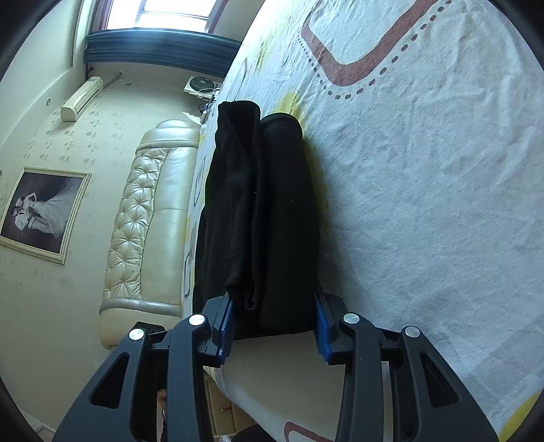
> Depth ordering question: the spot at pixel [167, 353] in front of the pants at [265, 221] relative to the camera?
yes
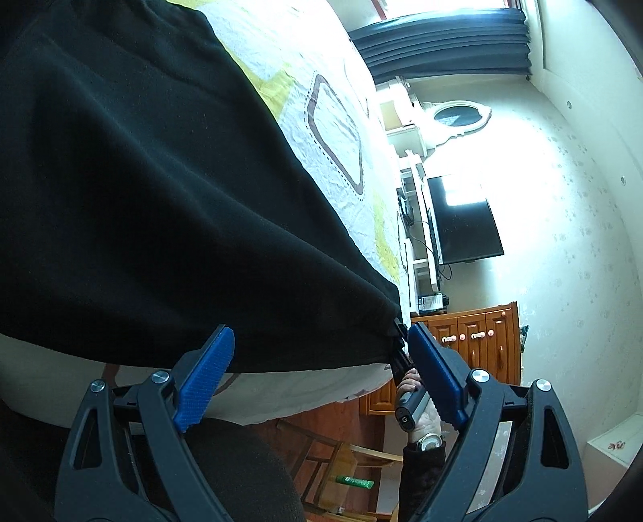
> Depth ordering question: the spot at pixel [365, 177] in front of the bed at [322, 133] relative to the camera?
no
